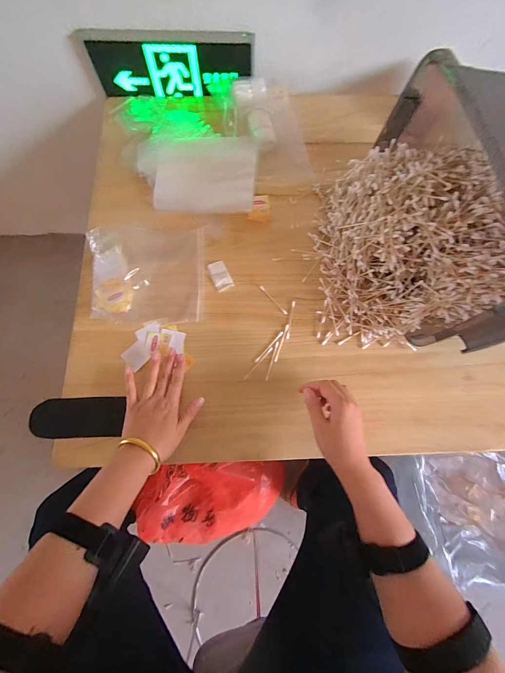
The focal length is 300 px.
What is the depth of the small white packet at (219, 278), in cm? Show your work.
Edges: (213, 262), (226, 290)
Actual size ≈ 5.8 cm
Apparent size = √((226 − 213)² + (290 − 262)²) = 31 px
Depth = focal length × actual size / apparent size = 300 × 5.8 / 31 = 56.1 cm
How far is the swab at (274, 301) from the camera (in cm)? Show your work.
Edges: (259, 286), (287, 315)
Actual size ≈ 7.3 cm
Apparent size = √((287 − 259)² + (315 − 286)²) = 40 px
Depth = focal length × actual size / apparent size = 300 × 7.3 / 40 = 54.8 cm
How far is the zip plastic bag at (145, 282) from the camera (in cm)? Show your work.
Edges: (92, 276), (204, 276)
Actual size ≈ 20.5 cm
Apparent size = 204 − 92 = 112 px
Depth = focal length × actual size / apparent size = 300 × 20.5 / 112 = 54.9 cm
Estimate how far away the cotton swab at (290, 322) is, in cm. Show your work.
Edges: (294, 300), (286, 339)
Actual size ≈ 7.1 cm
Apparent size = √((294 − 286)² + (339 − 300)²) = 40 px
Depth = focal length × actual size / apparent size = 300 × 7.1 / 40 = 53.2 cm
